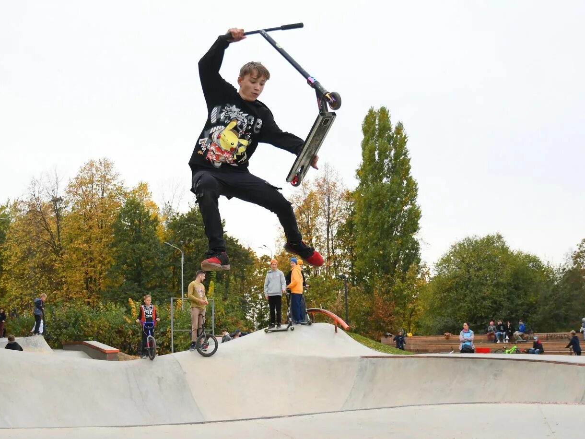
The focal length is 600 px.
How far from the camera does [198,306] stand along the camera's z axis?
1261 cm

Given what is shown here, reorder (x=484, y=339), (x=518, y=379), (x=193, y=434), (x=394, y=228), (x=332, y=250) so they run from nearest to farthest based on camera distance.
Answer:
(x=193, y=434)
(x=518, y=379)
(x=484, y=339)
(x=394, y=228)
(x=332, y=250)

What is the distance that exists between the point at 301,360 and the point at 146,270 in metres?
41.8

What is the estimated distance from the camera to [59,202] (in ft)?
171

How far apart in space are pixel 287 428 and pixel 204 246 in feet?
157

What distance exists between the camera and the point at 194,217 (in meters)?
56.1

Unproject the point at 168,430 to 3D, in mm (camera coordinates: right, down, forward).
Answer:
(-1272, 2165, 6064)

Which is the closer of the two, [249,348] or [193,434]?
[193,434]

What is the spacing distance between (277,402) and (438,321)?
4283 cm

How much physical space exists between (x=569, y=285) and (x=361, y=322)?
75.7ft

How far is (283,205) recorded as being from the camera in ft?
20.1

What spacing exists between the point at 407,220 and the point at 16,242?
3261cm

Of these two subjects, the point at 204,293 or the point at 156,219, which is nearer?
the point at 204,293

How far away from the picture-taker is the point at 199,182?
5.80 metres

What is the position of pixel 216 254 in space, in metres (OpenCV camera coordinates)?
(-0.75, 0.35, 5.87)

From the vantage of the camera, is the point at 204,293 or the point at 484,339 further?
the point at 484,339

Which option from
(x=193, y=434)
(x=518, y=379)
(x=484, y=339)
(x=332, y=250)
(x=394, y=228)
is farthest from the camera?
(x=332, y=250)

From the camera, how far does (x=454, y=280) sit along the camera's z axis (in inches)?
2089

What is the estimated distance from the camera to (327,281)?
42.3 metres

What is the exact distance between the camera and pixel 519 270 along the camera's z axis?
53.4 m

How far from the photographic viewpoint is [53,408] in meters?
8.87

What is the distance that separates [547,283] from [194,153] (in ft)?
171

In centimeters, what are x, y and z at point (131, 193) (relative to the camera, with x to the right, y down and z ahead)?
(-1360, -219, 4978)
